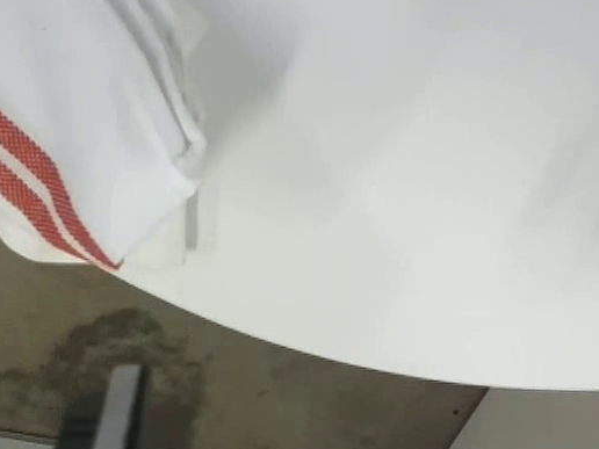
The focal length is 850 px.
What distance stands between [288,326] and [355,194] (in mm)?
95

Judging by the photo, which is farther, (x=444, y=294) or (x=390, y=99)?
(x=444, y=294)

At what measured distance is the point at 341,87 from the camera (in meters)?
0.388

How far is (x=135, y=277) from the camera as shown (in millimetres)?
449

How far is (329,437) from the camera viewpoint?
68.92 inches

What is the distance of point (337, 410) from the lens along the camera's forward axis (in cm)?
170.0

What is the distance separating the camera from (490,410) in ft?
5.297

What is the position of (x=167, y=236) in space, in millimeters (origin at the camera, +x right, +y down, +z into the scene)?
(-68, 6, 433)

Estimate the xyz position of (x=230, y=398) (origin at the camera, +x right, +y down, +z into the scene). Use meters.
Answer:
(-0.138, 0.346, 1.664)

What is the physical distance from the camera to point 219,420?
169.8cm

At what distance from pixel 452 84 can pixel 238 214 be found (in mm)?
118

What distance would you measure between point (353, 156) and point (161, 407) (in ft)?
4.430

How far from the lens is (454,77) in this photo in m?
0.389

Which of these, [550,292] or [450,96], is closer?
[450,96]

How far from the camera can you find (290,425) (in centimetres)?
171.9

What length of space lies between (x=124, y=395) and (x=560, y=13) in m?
0.298

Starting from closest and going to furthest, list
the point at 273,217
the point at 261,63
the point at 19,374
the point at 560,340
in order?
1. the point at 261,63
2. the point at 273,217
3. the point at 560,340
4. the point at 19,374

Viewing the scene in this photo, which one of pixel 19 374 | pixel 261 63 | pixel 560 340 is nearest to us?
pixel 261 63

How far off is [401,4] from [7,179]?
0.582ft

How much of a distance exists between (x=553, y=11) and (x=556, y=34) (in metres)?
0.011

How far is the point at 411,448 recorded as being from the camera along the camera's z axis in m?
1.786

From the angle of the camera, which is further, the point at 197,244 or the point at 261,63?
the point at 197,244

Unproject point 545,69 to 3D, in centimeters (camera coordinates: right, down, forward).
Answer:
(10.5, -6.7, 39.0)
